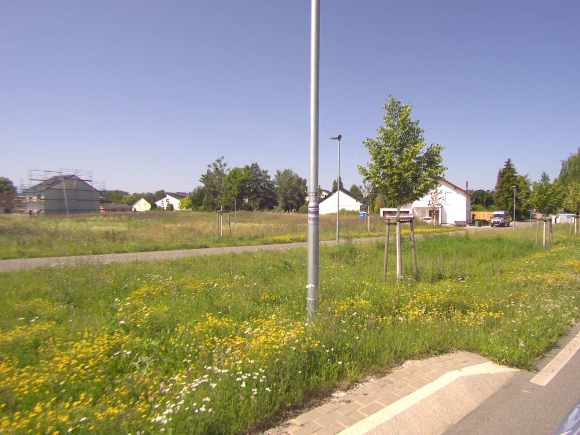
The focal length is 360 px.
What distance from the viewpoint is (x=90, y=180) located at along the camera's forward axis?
79.6 m

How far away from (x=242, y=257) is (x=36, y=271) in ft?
20.6

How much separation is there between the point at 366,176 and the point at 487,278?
3635 mm

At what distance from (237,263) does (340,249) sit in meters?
5.87

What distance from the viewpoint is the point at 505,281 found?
26.3ft

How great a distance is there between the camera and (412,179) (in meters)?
8.78

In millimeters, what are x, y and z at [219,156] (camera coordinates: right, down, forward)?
(-3860, -3241, 20087)

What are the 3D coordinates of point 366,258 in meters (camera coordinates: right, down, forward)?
(3.17, 1.62, 14.89)

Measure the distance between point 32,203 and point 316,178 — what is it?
87765 mm

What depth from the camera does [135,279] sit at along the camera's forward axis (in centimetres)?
822

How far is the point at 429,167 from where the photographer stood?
8326mm

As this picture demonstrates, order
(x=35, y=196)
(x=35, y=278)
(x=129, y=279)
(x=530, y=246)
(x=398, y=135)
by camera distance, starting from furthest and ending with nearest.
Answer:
(x=35, y=196), (x=530, y=246), (x=398, y=135), (x=129, y=279), (x=35, y=278)

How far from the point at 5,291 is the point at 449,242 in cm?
1972

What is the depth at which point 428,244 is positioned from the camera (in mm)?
18588

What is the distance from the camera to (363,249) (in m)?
15.9

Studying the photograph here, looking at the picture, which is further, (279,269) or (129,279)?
(279,269)

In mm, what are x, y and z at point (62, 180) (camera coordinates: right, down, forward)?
(-46144, -7274, 75892)

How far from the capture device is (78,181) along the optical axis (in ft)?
258

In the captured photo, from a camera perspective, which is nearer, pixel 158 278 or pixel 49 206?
pixel 158 278

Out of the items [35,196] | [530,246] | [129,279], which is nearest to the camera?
[129,279]

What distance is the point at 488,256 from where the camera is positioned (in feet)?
51.1

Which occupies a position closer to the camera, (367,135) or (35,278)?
(35,278)

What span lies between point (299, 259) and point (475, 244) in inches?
486
